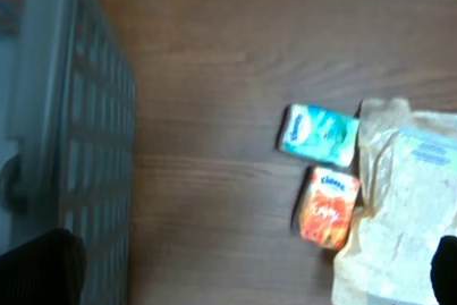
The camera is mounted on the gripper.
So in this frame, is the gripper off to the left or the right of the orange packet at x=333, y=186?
left

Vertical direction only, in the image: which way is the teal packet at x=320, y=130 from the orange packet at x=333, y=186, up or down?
up

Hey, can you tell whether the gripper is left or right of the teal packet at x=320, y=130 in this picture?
left

